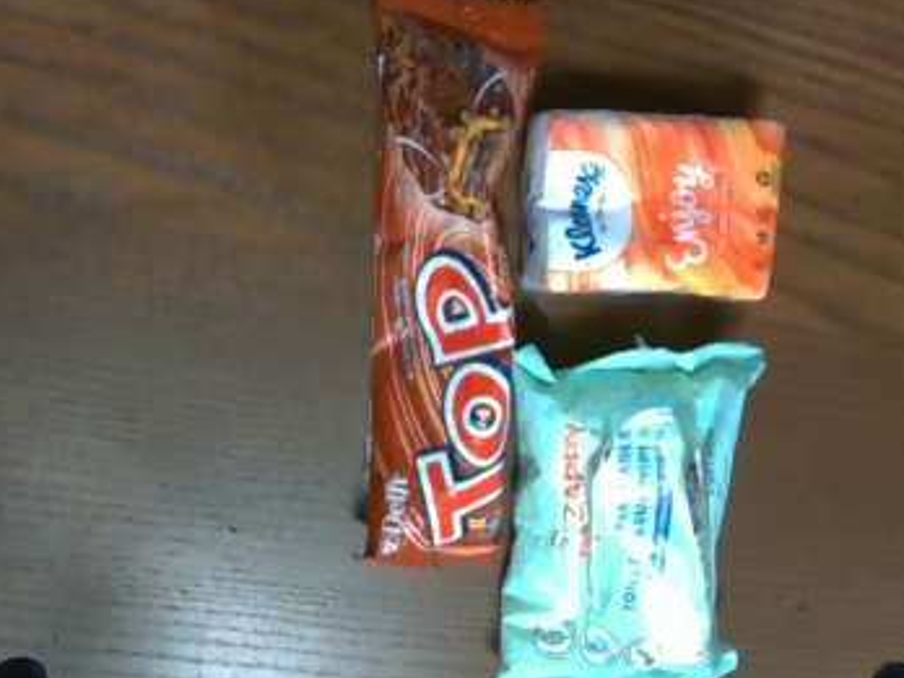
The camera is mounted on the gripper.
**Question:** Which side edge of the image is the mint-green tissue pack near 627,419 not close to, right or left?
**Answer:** Left

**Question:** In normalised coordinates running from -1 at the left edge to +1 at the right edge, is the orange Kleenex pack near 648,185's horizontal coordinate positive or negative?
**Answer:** Positive

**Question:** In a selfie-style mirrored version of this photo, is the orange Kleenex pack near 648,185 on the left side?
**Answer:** Yes

